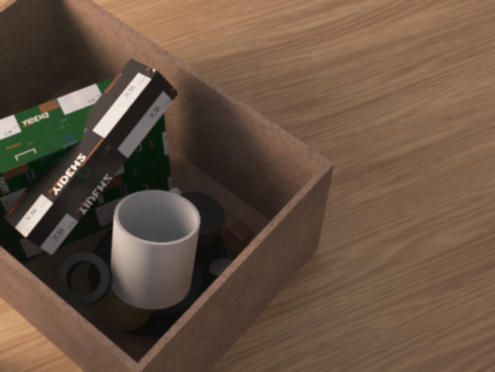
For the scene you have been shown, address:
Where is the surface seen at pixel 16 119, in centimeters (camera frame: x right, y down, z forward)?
(-21.7, -6.2, 77.1)

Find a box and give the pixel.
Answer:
(92, 156)

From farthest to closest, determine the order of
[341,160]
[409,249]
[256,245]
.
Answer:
[341,160], [409,249], [256,245]

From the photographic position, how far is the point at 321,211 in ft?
2.674

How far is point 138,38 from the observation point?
0.828 metres

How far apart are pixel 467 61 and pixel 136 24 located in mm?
428

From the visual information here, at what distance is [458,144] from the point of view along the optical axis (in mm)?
974

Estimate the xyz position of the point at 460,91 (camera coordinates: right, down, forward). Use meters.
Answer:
(0.264, -0.117, 1.016)

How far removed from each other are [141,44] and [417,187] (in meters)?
0.352

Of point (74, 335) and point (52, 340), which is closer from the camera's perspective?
point (74, 335)

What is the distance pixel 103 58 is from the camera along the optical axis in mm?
916

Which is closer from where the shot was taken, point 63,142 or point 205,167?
point 63,142

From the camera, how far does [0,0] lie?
3.555 ft

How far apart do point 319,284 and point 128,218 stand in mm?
225

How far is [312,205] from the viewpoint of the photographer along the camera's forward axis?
2.545 feet

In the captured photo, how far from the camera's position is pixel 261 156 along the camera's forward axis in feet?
2.699

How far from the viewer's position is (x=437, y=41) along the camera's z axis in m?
1.059

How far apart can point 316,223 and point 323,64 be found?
28.4 cm
